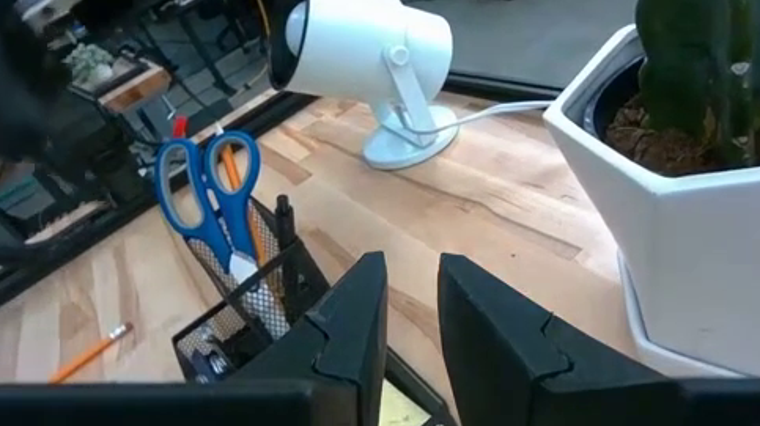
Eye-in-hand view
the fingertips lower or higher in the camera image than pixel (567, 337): Higher
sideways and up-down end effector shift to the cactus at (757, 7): 10cm to the right and 5cm up
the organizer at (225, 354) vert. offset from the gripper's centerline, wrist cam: 16cm down
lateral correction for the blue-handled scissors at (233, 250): Left
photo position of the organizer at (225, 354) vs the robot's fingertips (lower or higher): Lower
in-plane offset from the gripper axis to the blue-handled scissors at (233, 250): 9cm to the left and 9cm down
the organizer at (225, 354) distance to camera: 33cm
